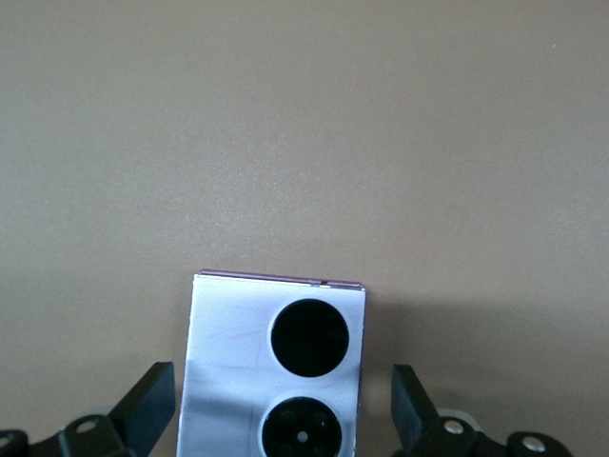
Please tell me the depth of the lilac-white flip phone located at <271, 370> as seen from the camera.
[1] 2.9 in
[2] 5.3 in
[2]
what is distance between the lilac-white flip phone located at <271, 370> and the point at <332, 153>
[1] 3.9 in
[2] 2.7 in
[1]
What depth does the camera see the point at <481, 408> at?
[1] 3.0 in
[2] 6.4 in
[2]
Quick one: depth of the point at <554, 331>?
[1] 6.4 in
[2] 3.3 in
[1]
